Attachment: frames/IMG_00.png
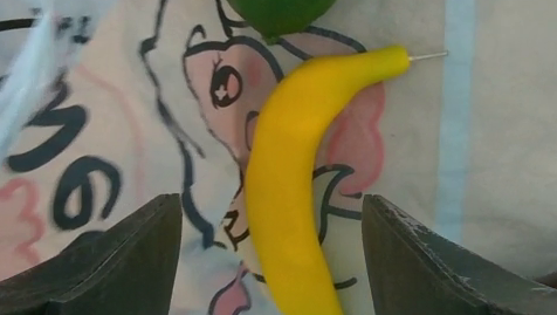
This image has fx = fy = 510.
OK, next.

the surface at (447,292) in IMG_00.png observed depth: 3 inches
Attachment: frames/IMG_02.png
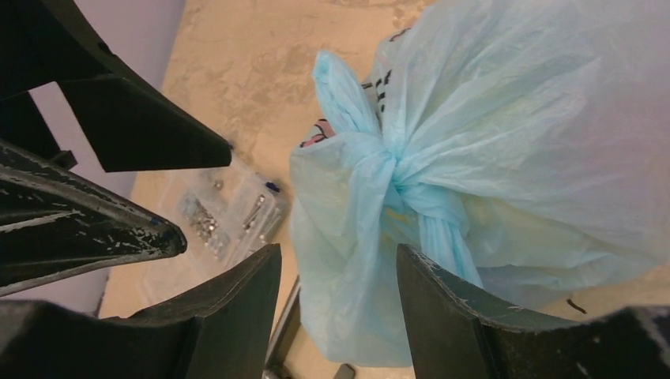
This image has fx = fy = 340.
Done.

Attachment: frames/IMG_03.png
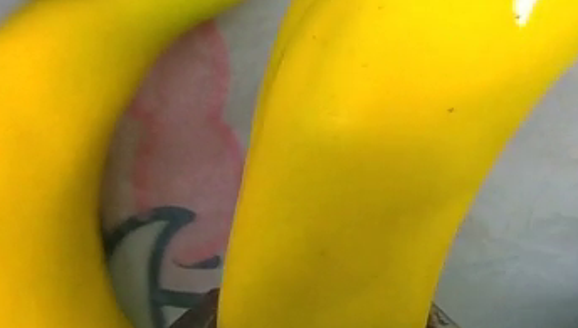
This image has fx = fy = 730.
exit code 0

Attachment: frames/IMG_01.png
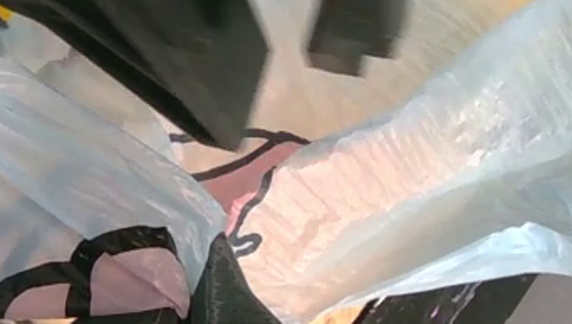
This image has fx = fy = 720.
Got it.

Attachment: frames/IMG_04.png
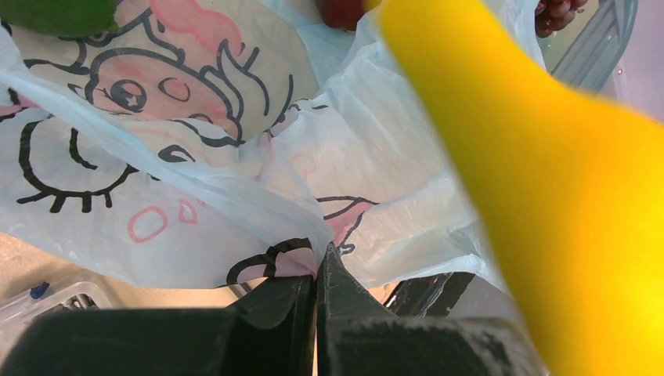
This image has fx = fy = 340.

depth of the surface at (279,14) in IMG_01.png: 13 inches
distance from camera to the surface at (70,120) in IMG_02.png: 23 inches
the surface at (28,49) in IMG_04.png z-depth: 8 inches
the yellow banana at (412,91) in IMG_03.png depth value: 3 inches
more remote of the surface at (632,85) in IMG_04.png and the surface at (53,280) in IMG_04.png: The surface at (632,85) in IMG_04.png
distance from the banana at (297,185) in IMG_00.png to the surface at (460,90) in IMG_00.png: 4 inches
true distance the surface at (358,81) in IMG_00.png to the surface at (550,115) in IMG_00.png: 4 inches
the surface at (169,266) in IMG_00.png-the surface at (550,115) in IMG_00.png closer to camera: The surface at (169,266) in IMG_00.png
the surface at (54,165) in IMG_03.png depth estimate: 6 inches
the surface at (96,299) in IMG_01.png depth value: 4 inches
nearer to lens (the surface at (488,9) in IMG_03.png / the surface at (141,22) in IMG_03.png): The surface at (488,9) in IMG_03.png
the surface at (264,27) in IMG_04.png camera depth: 11 inches
